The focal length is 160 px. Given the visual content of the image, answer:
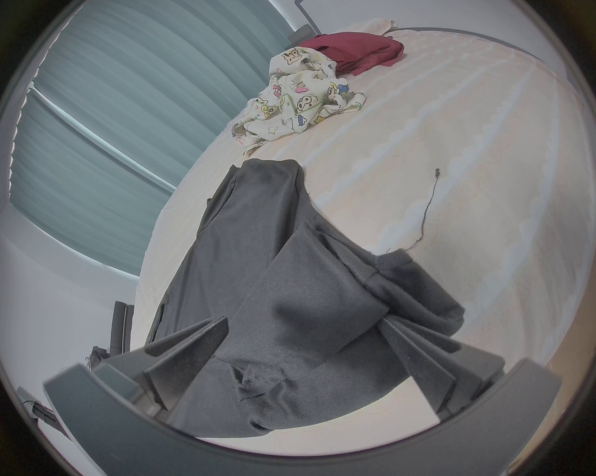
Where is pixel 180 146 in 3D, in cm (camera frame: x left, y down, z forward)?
(102.0, -79.7, 108.7)

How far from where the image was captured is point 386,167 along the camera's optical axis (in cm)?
13.9

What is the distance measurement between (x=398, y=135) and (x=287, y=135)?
0.205 m

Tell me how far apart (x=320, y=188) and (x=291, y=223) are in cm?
5.2

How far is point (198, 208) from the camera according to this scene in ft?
1.348

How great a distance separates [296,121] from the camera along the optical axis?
0.236 m

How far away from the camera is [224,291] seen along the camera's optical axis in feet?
0.620

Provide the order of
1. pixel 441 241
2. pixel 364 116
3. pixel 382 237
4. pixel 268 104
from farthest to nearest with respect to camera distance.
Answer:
pixel 268 104 > pixel 364 116 > pixel 382 237 > pixel 441 241

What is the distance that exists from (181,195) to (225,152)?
1.322 ft

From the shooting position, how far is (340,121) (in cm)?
20.8

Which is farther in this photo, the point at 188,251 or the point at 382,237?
the point at 188,251

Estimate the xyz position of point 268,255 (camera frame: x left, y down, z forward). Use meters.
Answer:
(0.029, 0.018, 0.164)

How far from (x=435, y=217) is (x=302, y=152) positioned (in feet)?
0.644

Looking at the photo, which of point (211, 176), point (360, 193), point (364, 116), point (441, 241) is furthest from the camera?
point (211, 176)

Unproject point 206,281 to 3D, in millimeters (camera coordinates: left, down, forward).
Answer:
(139, 66, 222)

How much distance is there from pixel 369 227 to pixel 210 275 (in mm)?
222

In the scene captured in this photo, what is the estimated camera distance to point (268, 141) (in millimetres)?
312

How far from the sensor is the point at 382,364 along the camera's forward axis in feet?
0.247

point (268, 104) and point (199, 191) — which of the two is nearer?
point (268, 104)

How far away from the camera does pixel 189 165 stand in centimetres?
123.8

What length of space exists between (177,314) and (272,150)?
1.182 ft

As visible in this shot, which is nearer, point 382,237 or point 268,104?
point 382,237

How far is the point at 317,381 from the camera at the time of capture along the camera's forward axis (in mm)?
91
